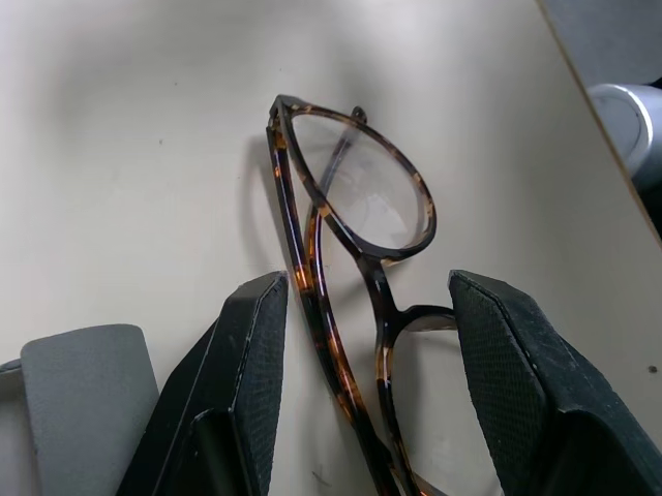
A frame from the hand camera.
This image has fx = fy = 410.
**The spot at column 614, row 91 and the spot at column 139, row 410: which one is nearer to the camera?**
the spot at column 139, row 410

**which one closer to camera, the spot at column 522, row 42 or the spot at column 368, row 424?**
the spot at column 368, row 424

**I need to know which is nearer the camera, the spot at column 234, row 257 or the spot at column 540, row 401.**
the spot at column 540, row 401

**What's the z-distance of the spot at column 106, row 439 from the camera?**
7.0 cm

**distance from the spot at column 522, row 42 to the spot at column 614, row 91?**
18.6 cm

